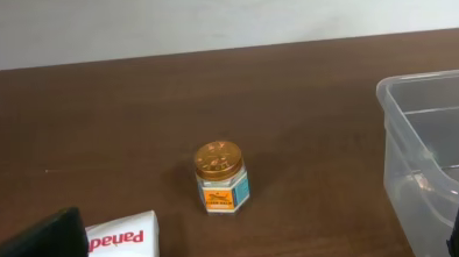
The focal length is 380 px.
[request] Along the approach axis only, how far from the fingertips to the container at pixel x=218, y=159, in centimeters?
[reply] 18
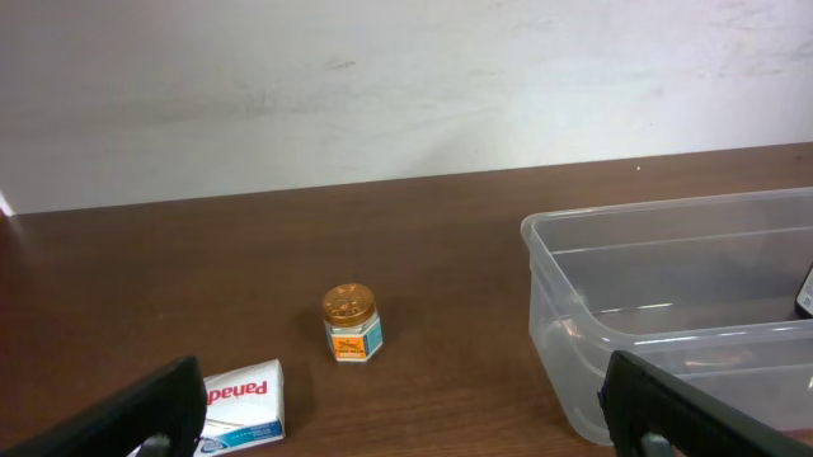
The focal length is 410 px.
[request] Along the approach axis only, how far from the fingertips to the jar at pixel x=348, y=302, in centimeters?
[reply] 17
